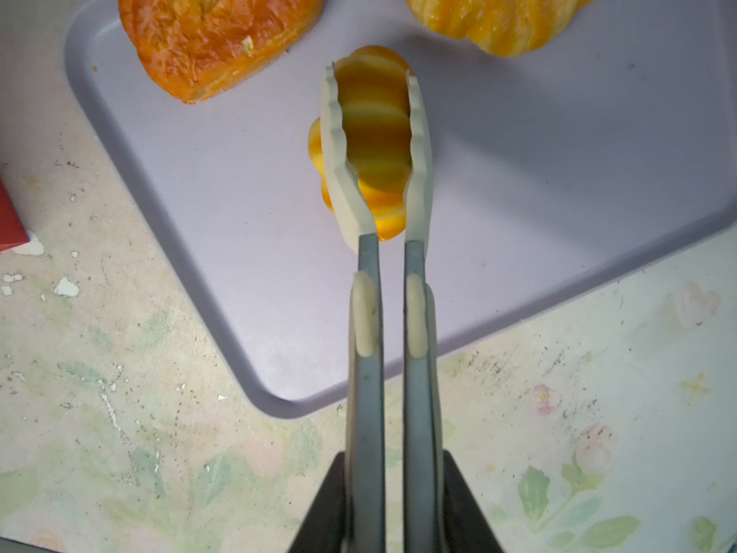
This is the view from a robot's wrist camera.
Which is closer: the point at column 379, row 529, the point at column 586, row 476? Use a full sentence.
Comparing how far the point at column 379, row 529 and the point at column 586, row 476 are from the camera, the nearer is the point at column 379, row 529.
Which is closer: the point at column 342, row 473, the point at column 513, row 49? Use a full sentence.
Comparing how far the point at column 342, row 473 and the point at column 513, row 49 are from the camera, the nearer is the point at column 342, row 473.
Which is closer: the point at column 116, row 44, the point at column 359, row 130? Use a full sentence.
Comparing how far the point at column 116, row 44 and the point at column 359, row 130 are from the camera, the nearer is the point at column 359, row 130.
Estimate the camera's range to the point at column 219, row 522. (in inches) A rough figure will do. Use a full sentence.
The photo places the point at column 219, row 522 at a depth of 11 in.
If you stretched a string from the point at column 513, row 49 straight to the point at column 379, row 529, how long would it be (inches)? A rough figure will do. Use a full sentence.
The point at column 513, row 49 and the point at column 379, row 529 sit about 9 in from each other.
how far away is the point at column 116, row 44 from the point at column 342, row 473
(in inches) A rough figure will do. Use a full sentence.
The actual distance between the point at column 342, row 473 and the point at column 116, row 44 is close to 10 in.
